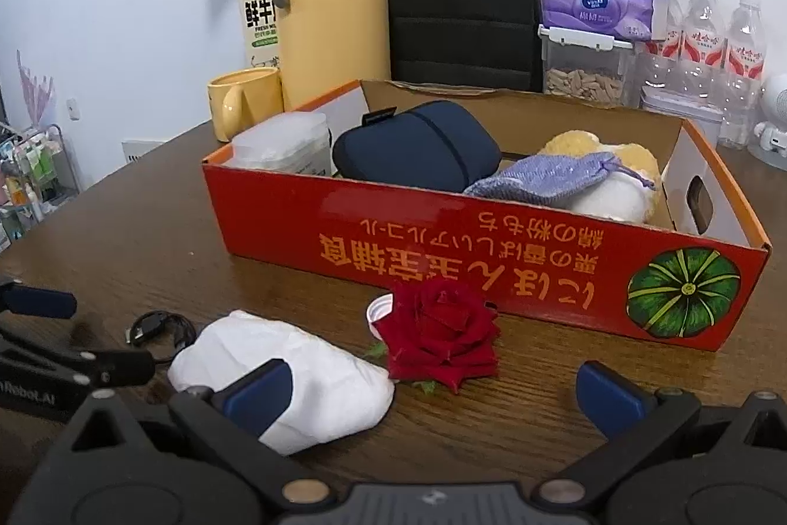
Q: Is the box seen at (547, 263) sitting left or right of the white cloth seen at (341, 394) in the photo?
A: Right.
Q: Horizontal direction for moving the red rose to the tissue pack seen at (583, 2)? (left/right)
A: Right.
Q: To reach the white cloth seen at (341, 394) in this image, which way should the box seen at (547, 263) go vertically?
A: Down.
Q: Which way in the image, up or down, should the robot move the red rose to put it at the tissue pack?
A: Up.
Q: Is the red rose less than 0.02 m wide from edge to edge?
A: No.
